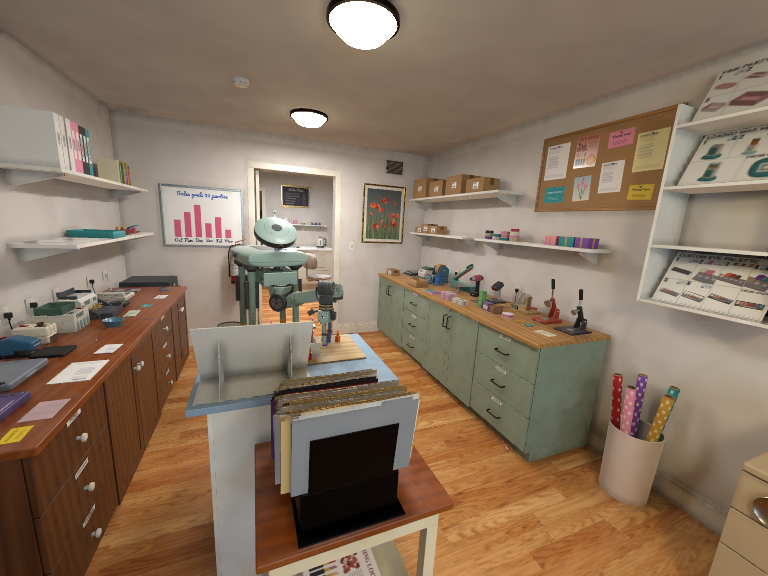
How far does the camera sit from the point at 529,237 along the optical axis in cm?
280.2

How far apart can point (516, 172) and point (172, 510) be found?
11.281 ft

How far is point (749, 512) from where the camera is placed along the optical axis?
3.839 ft

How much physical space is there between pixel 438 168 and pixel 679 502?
3.742m

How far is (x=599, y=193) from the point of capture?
7.278 feet

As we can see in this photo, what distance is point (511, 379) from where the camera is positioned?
2.158 meters

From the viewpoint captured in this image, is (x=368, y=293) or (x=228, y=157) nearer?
(x=228, y=157)

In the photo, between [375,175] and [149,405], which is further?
[375,175]

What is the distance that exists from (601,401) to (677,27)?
2144mm

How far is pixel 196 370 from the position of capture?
3.144 m

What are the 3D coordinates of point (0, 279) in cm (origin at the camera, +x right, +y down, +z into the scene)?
(-202.5, -4.5, 168.5)

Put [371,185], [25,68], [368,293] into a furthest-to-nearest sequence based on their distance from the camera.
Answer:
[368,293] > [371,185] > [25,68]

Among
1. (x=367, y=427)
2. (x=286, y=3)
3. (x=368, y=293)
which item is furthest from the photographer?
(x=368, y=293)

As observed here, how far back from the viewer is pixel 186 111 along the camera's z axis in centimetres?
297.3

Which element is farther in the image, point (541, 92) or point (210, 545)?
point (541, 92)

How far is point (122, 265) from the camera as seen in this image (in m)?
3.257

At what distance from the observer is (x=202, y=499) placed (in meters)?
1.728

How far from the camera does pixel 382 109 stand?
8.681 ft

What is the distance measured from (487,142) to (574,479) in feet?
9.769

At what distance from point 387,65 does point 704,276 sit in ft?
6.788

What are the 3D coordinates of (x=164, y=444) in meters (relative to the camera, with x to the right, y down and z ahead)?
(-1.459, 1.040, 2.121)

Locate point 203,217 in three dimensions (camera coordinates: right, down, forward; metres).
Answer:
(-1.979, -0.773, 3.497)

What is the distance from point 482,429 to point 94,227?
359.8cm
